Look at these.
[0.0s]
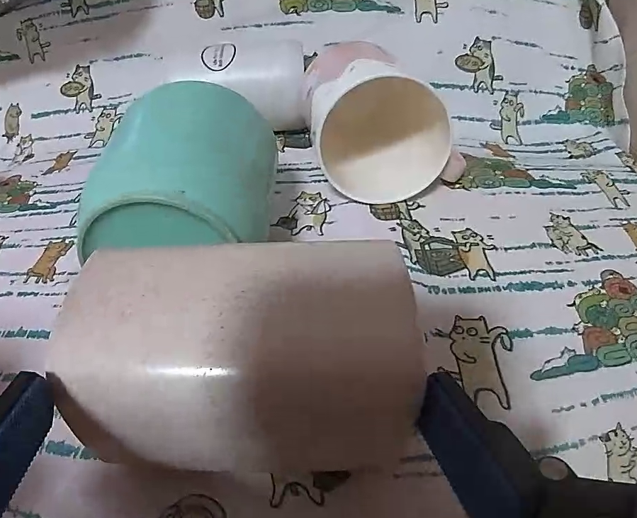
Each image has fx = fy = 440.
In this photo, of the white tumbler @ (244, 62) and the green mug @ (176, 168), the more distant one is the white tumbler.
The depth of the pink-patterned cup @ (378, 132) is 28 cm.
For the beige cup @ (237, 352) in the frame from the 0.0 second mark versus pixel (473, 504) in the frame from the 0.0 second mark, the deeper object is the beige cup @ (237, 352) in the frame from the 0.0 second mark.
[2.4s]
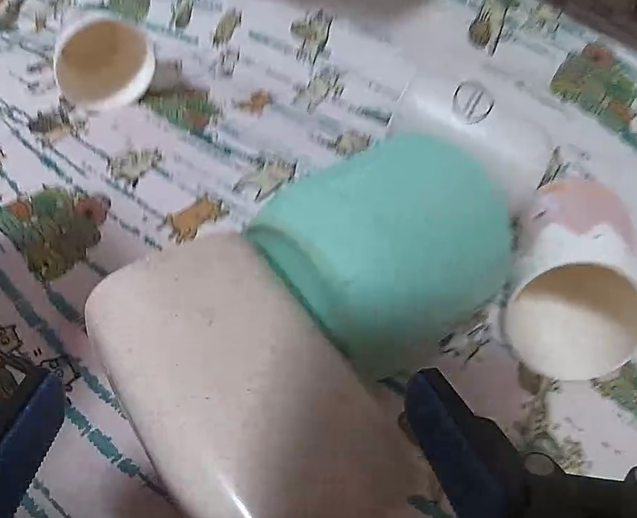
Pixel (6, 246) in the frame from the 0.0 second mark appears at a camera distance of 25 cm.
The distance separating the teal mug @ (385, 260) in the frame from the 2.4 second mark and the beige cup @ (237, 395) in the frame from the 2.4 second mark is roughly 6 cm.
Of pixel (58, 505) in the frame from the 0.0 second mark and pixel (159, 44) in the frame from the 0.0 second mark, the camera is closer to pixel (58, 505) in the frame from the 0.0 second mark.
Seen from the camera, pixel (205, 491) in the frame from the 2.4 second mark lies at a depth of 9 cm.
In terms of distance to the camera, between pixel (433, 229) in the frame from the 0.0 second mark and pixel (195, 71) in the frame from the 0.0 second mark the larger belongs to pixel (195, 71) in the frame from the 0.0 second mark.
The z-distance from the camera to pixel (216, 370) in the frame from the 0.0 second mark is 10 cm.
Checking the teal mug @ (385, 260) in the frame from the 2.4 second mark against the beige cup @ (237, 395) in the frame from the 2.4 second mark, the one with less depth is the beige cup.
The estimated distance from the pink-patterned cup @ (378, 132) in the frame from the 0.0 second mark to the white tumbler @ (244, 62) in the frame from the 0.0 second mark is 12 cm.
